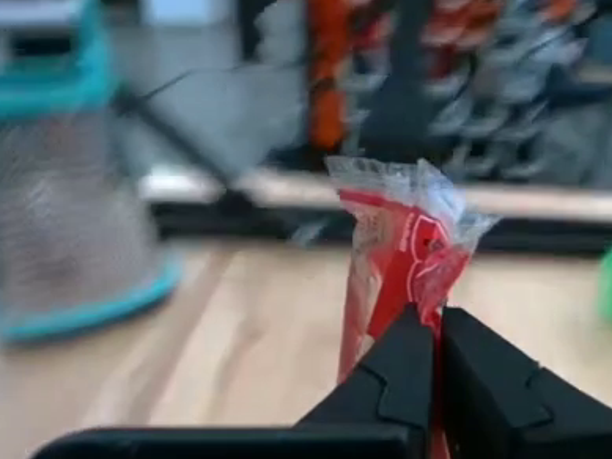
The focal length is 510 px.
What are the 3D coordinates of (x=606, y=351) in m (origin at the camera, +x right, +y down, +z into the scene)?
(0.260, 0.106, 0.406)

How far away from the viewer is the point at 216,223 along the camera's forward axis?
0.594m

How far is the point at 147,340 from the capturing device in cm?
45.1

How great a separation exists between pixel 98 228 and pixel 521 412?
45.0 cm

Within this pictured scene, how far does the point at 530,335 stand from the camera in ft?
1.410

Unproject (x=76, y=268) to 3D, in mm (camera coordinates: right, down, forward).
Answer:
(-191, 33, 459)

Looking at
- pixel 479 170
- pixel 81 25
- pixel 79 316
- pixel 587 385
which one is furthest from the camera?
pixel 479 170

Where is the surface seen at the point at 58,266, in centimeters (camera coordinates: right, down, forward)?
(-20.1, 3.1, 45.3)

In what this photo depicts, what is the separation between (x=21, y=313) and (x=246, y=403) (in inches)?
8.07

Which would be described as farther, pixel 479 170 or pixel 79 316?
pixel 479 170

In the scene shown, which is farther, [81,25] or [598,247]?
[598,247]

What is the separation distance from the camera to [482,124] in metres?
1.996

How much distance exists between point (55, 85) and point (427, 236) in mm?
375

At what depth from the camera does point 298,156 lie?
8.204 ft

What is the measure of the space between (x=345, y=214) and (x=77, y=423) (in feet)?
1.123

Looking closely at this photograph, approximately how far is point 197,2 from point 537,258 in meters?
4.646

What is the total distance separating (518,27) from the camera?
1.800 m

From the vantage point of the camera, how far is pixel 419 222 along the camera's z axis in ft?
0.348

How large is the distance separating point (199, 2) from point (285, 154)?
105.58 inches

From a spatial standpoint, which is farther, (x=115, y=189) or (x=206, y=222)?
(x=206, y=222)

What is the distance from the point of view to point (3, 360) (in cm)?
43.7

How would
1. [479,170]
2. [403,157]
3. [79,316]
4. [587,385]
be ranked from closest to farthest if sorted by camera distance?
[587,385], [79,316], [403,157], [479,170]

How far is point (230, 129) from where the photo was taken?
3.086m
